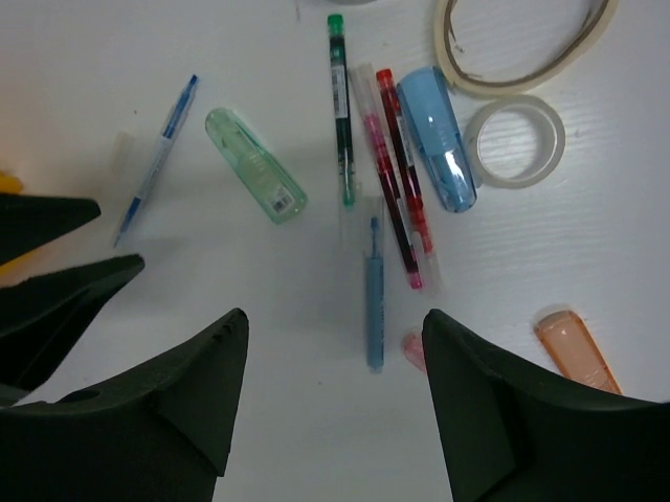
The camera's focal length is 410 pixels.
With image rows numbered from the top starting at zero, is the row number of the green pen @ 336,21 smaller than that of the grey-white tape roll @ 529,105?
yes
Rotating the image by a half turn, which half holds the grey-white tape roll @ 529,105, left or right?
left
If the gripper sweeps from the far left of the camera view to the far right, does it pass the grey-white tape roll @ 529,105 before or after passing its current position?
after
